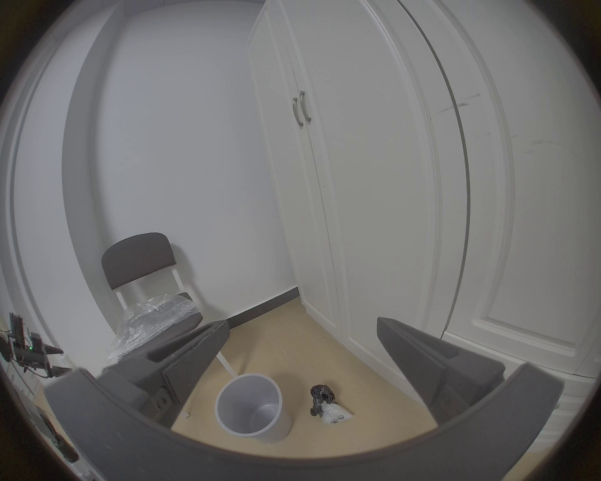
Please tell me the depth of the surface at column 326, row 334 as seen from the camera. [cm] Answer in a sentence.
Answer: Along the camera's viewing axis, the surface at column 326, row 334 is 85.5cm out.
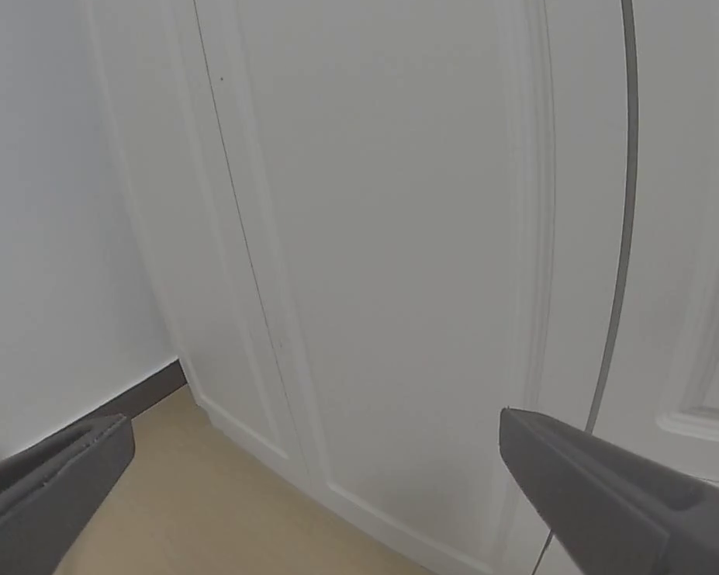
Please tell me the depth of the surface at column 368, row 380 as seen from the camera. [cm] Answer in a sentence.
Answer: Along the camera's viewing axis, the surface at column 368, row 380 is 46.2cm out.
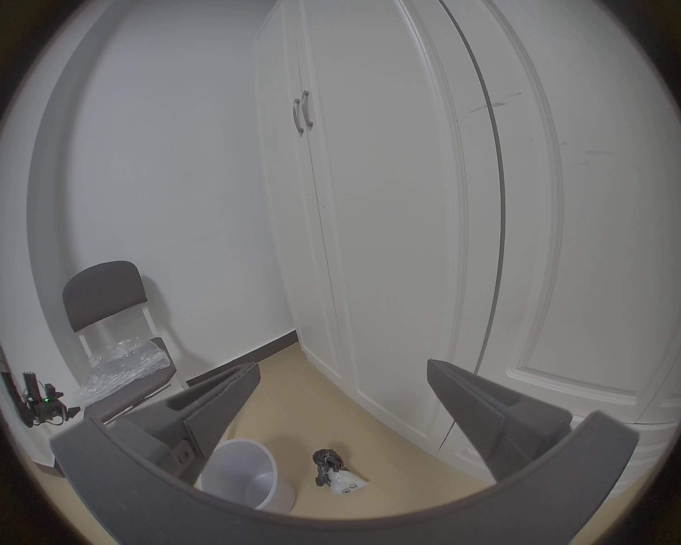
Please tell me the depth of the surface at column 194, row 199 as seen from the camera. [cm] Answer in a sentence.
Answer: Along the camera's viewing axis, the surface at column 194, row 199 is 68.8cm out.
